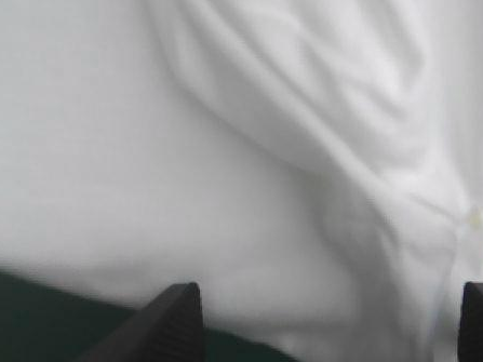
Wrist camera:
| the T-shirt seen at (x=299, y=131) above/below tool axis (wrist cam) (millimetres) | up by 41 |
